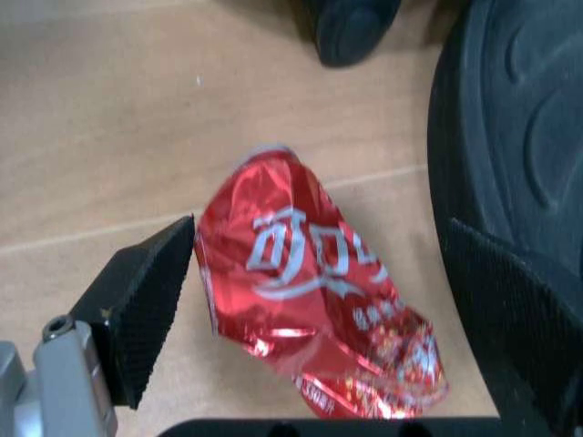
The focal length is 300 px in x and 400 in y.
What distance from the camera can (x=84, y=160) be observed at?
16.9cm

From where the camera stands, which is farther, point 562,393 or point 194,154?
point 194,154

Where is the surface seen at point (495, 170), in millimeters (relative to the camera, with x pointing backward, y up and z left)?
(-139, 18, -98)

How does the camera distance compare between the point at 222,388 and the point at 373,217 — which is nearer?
the point at 222,388

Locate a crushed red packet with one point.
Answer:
(310,301)

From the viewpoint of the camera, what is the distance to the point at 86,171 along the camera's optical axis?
6.58 inches

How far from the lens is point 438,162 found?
6.59 inches

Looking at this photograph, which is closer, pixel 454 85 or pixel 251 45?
pixel 454 85

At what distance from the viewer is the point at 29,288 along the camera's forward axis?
14.7 centimetres

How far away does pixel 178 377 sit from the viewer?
13.8 cm

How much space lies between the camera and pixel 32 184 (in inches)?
6.43

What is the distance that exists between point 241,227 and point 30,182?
135mm

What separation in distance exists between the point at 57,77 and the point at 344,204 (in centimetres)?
19.0

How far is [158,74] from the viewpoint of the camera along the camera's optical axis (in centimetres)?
19.0

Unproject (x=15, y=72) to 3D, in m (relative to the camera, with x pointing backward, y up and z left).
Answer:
(-0.185, 0.070, 0.174)

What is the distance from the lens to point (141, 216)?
0.16 metres

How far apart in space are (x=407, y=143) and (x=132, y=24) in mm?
194

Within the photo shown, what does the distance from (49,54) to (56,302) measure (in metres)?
0.13
